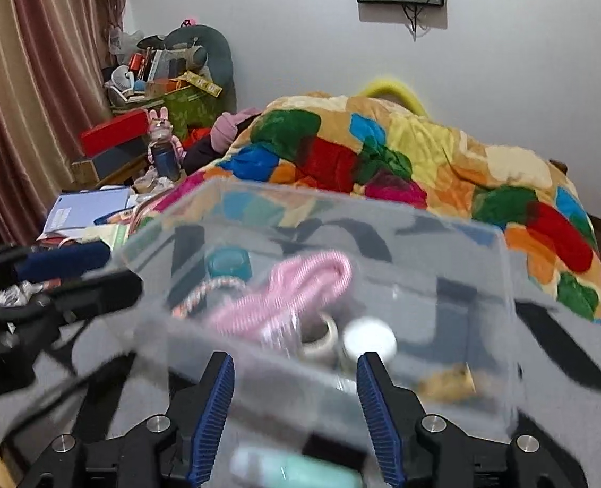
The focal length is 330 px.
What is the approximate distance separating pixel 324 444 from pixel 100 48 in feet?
7.422

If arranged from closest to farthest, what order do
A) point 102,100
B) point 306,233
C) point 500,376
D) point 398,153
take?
1. point 500,376
2. point 306,233
3. point 398,153
4. point 102,100

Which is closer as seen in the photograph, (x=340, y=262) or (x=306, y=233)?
(x=340, y=262)

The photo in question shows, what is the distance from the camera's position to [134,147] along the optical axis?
1.150 metres

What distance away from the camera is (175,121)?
1.547 meters

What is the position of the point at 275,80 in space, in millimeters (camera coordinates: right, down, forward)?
(-131, -927, 1686)

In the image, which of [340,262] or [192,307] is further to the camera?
[192,307]

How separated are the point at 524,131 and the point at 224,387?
1.776 metres

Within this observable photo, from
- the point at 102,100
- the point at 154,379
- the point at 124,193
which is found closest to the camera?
the point at 154,379

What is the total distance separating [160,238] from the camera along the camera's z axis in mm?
245

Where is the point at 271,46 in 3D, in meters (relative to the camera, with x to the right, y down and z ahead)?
(-0.148, -1.088, 1.564)

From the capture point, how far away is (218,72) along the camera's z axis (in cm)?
160.1

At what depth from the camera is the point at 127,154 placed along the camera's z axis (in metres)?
1.131

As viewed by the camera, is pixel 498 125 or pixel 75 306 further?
pixel 498 125

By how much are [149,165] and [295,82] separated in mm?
923

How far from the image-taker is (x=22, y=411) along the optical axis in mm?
168

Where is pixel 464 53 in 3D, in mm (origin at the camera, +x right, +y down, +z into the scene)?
(768, -921, 1215)

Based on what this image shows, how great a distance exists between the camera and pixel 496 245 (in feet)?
0.674

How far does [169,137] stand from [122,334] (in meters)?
1.070

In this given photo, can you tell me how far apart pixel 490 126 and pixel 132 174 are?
5.427 feet

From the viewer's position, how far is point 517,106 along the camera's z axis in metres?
1.240

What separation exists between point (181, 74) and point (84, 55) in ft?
2.061

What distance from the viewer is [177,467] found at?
0.187ft
